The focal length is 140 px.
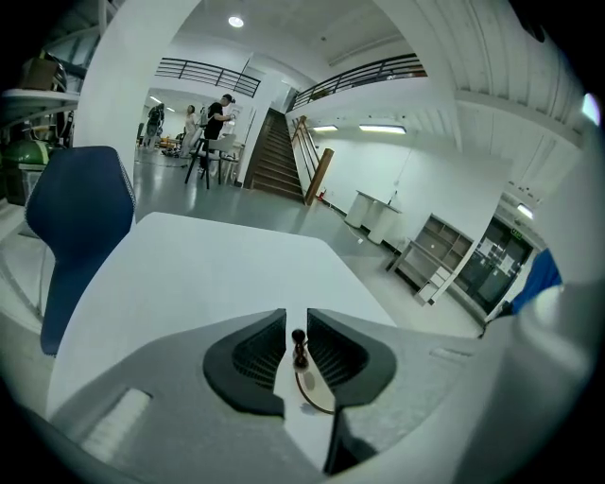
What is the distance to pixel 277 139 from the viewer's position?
3.84 meters

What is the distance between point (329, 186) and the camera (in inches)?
169.23

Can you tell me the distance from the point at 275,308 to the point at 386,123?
170.71 inches

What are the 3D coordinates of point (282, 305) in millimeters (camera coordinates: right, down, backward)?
(-33, 125, -256)

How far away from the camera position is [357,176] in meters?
3.48

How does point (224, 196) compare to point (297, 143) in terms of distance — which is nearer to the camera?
point (224, 196)

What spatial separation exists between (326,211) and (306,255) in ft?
9.93

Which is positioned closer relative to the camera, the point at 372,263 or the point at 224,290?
the point at 224,290

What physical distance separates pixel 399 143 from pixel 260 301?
4.07 m

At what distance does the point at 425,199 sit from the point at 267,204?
2926 mm

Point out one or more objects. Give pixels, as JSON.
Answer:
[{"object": "spoon", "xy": [298, 346]}, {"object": "cup", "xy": [310, 390]}]

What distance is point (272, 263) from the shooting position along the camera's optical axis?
0.35 m

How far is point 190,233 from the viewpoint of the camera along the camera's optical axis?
1.033 ft

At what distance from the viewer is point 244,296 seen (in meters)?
0.24

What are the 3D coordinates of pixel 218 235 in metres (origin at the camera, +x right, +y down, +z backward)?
(-0.217, -0.012, -0.355)

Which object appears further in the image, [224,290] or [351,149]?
[351,149]

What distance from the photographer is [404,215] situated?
2.51m

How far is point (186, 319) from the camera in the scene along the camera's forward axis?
0.525ft
